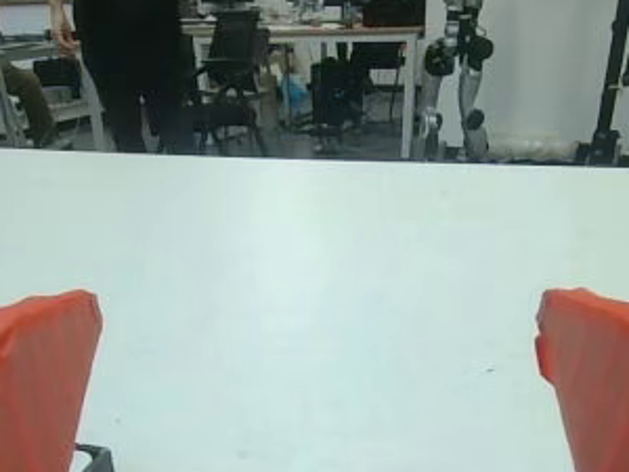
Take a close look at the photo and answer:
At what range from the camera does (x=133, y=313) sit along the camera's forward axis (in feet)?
1.19

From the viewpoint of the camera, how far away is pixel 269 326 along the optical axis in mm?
343

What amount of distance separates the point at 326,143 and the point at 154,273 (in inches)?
123.15

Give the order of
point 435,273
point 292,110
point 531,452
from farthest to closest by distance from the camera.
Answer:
point 292,110
point 435,273
point 531,452

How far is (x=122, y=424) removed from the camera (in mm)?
251

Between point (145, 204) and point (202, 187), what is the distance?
8.1 cm

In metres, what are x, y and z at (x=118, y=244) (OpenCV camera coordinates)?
(-0.151, 0.007, 0.490)

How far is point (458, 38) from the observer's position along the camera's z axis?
237.2 centimetres

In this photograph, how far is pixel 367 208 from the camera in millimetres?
580

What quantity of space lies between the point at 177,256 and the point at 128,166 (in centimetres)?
35.7

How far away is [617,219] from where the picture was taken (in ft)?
1.75

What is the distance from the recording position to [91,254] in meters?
0.47

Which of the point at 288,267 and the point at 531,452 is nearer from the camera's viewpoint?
the point at 531,452

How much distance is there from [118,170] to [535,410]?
0.62 meters

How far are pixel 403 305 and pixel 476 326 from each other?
4.7 centimetres

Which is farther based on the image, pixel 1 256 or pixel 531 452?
pixel 1 256

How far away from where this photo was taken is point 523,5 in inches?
110.25

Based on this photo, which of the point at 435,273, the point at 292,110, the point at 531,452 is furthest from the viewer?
the point at 292,110

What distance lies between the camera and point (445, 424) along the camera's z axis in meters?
0.25

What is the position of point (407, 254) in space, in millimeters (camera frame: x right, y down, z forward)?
(67, 14, 456)

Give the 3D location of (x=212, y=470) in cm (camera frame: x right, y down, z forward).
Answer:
(-3.8, 8.6, 22.0)

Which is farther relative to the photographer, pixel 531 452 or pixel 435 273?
pixel 435 273

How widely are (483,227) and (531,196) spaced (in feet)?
0.41
